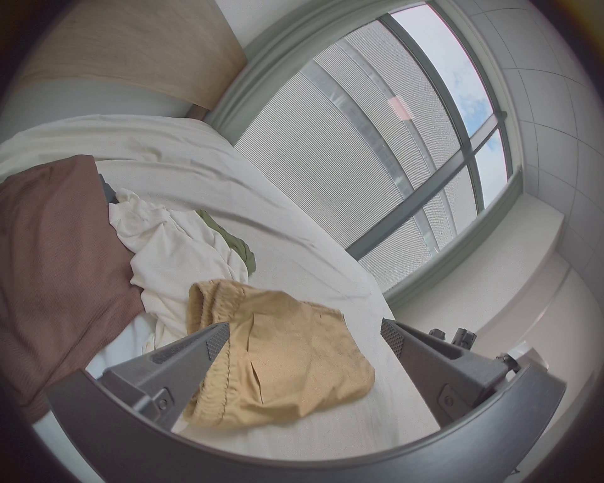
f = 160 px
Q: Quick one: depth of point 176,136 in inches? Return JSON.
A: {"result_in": 16.8}
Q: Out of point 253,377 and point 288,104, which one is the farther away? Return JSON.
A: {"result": "point 288,104"}
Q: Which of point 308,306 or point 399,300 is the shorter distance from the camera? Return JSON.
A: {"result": "point 308,306"}
